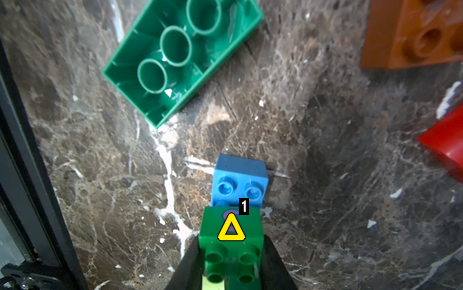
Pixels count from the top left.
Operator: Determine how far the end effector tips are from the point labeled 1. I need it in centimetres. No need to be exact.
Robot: 2 cm
